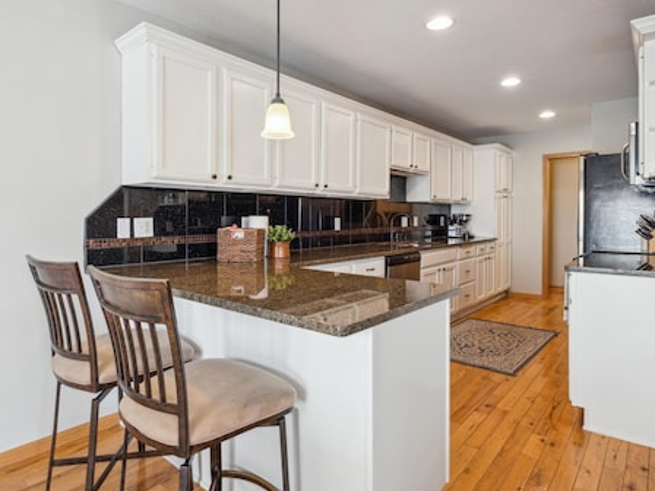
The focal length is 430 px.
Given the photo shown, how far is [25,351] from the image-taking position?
2105 mm

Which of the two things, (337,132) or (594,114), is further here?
(594,114)

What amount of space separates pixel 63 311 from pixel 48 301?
0.16 meters

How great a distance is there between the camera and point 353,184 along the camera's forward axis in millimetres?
3622

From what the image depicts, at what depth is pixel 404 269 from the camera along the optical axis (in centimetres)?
377

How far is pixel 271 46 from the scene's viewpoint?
2.99 meters

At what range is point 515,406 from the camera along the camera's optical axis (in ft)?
8.97

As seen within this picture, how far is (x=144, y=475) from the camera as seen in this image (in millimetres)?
2028

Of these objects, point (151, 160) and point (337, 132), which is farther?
point (337, 132)

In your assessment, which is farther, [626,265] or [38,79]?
[626,265]

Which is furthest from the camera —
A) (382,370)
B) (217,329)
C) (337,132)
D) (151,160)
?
(337,132)

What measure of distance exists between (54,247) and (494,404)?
2.68 metres

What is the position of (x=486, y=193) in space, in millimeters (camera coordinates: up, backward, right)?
(695, -5745, 2081)

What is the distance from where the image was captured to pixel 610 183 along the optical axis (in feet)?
11.3

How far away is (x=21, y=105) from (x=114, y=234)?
2.53 ft

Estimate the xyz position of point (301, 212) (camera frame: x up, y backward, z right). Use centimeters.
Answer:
(28, -362, -22)

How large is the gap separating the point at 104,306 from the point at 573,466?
2.19 m

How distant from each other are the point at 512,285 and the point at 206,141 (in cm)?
532

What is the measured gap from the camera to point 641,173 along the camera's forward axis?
2.50 meters

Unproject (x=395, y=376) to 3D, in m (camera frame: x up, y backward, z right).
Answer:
(-0.41, -1.41, 0.21)

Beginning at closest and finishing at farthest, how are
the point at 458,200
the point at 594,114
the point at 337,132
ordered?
the point at 337,132
the point at 594,114
the point at 458,200

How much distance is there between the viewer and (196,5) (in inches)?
94.1

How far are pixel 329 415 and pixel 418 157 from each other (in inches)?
143
